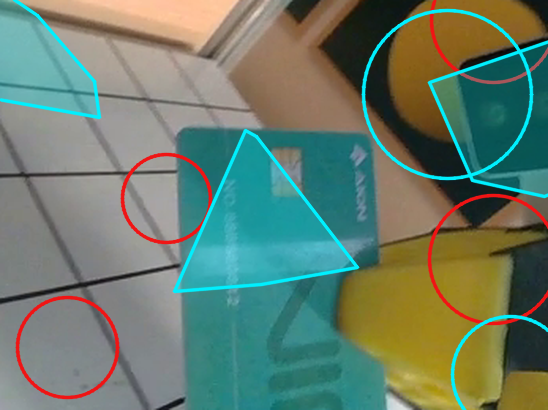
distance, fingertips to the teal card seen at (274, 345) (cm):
5
